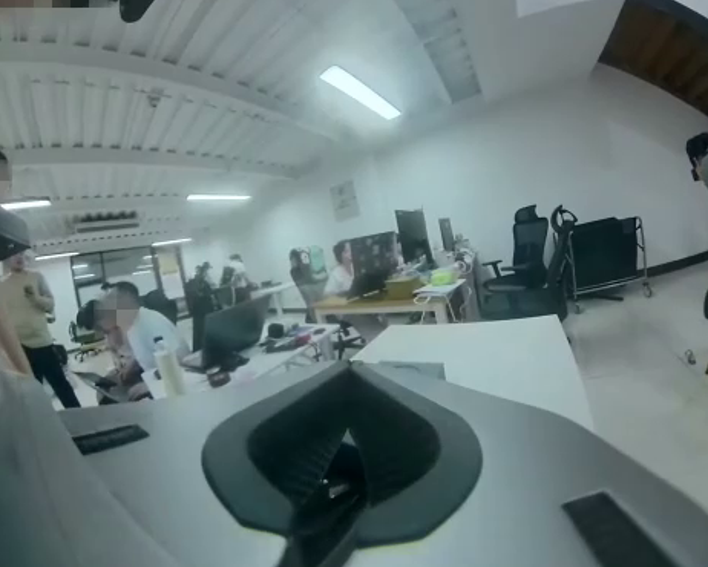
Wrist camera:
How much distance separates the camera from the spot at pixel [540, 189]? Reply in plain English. The camera's distance to the spot at pixel [540, 189] comes out to 2.67 meters.
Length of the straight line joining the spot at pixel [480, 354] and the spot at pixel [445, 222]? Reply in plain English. The actual distance between the spot at pixel [480, 354] and the spot at pixel [445, 222] is close to 2.39 meters.
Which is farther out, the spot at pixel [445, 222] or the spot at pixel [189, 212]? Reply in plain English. Measured from the camera, the farther of the spot at pixel [445, 222] and the spot at pixel [189, 212] is the spot at pixel [189, 212].
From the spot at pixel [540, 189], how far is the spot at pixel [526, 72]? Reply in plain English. Measured point to point, the spot at pixel [540, 189] and the spot at pixel [526, 72] are 1.66 meters apart.
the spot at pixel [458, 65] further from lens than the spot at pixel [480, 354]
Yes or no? Yes.
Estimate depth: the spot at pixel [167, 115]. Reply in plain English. The camera sees the spot at pixel [167, 115] at a depth of 1.95 meters.
